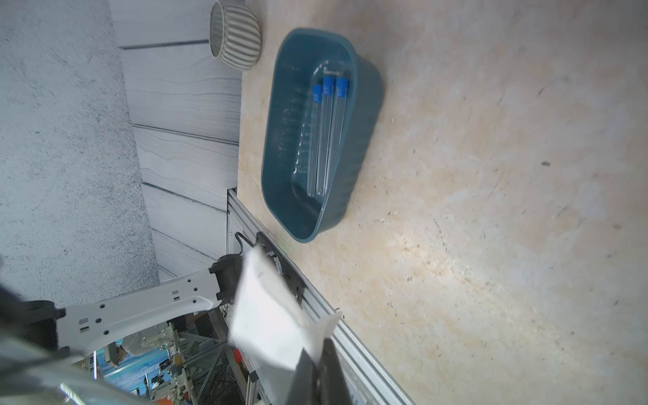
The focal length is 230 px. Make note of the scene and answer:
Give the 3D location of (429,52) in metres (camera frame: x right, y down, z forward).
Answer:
(0.110, -0.151, 0.226)

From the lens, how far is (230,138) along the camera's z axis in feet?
1.92

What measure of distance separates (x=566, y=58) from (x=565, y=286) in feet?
0.52

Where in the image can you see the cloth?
[270,313]

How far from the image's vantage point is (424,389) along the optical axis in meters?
0.29

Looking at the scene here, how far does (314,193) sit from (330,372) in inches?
12.64

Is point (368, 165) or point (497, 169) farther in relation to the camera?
point (368, 165)

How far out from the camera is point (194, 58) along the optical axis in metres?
0.47

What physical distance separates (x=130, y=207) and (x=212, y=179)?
0.619 ft

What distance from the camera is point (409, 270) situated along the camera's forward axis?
28.1cm

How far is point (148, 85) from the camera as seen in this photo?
1.466 feet

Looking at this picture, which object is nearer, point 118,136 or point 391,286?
point 391,286

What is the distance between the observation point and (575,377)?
183 millimetres

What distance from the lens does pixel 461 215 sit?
0.23 m

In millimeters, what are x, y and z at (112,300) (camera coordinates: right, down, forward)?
(-294, 113, 321)

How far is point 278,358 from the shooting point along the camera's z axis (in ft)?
0.32

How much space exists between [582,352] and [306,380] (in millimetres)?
244

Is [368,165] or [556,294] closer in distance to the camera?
[556,294]
